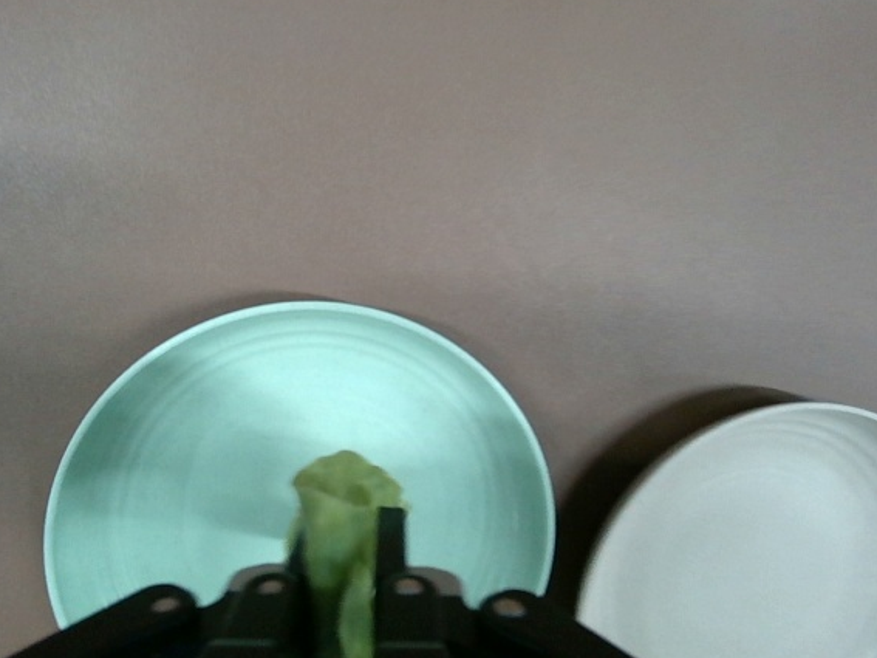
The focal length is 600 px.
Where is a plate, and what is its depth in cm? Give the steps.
Location: (174, 490)
Endpoints: (58, 470), (537, 443)
Size in pixels = sqrt((537 - 58)^2 + (470 - 443)^2) = 480 px
Actual size: about 18.6 cm
Depth = focal length * actual size / size in pixels = 600 * 18.6 / 480 = 23.2 cm
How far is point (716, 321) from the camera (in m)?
0.280
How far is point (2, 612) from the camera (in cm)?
25.5
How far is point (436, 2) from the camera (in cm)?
24.1
